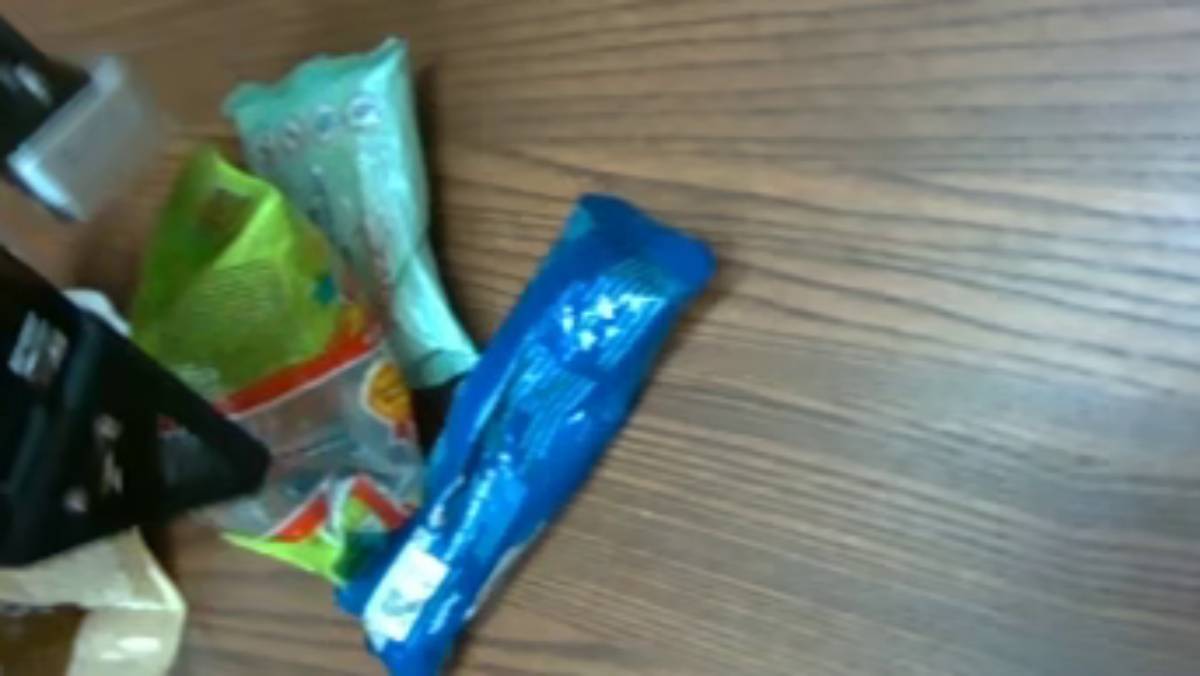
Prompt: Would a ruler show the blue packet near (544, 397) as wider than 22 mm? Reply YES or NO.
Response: YES

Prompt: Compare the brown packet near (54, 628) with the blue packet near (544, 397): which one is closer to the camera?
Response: the blue packet

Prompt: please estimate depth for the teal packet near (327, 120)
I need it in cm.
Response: 40.1 cm

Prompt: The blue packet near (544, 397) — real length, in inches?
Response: 6.8 in

